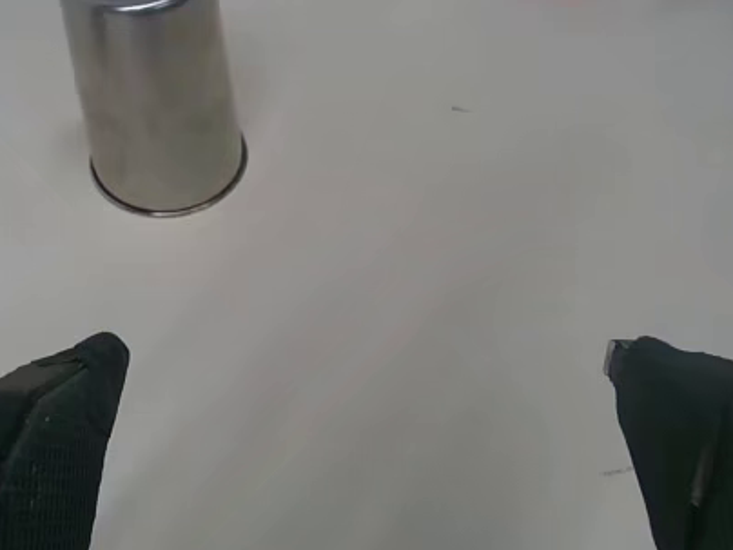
farther object (the spot at (113,69) | the spot at (155,264)) ... the spot at (155,264)
the spot at (352,507) vs the spot at (351,313) nearer camera ... the spot at (352,507)
depth of the spot at (234,451) ... 0.206 m
distance from camera to the spot at (358,262) ... 0.248 m
